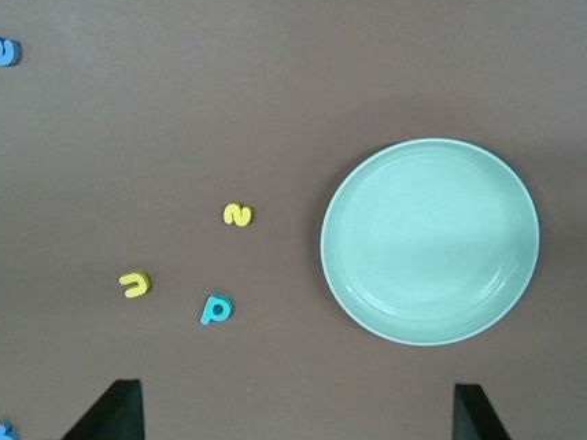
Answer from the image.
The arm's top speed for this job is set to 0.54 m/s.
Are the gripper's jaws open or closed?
Wide open
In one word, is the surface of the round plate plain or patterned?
Plain
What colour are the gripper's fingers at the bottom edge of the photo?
The gripper's fingers are black.
Can you tell how far the green plate at (429, 243) is from the camera?
19.5 inches
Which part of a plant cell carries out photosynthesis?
The chloroplast
Could you figure out which of the surface at (59, 311) and the surface at (26, 15) is farther away?
the surface at (59, 311)
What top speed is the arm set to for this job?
The arm's top speed is set to 0.54 m/s.
